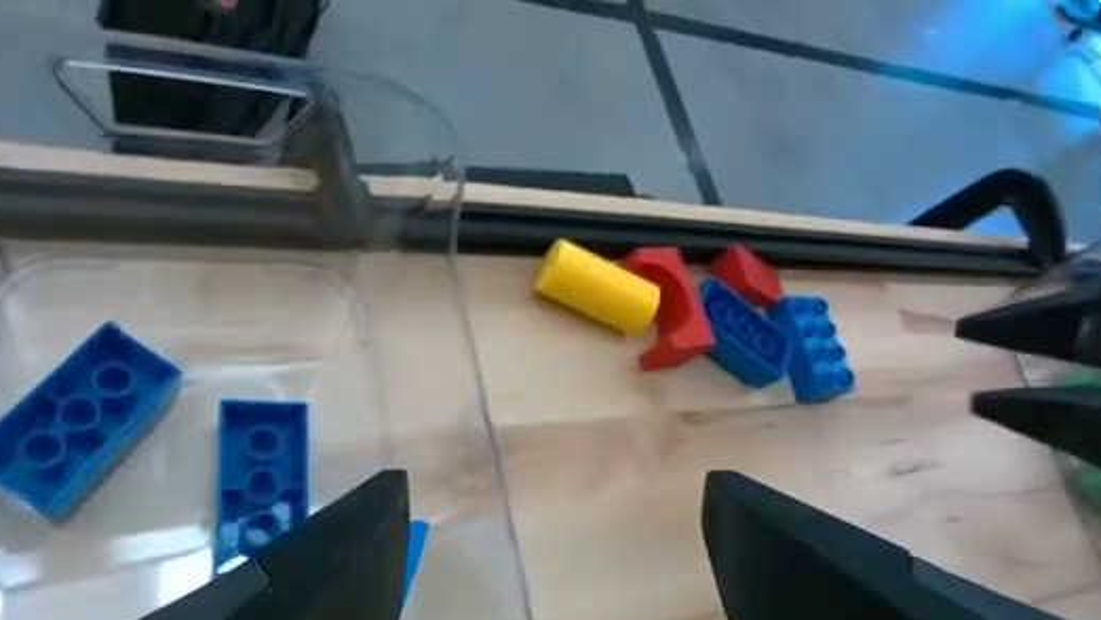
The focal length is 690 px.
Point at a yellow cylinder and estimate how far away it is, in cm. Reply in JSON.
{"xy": [587, 283], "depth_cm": 35.1}
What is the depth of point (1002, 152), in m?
2.613
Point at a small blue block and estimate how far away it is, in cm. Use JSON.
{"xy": [751, 340], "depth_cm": 38.8}
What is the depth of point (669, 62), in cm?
195.8
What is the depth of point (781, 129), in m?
2.055
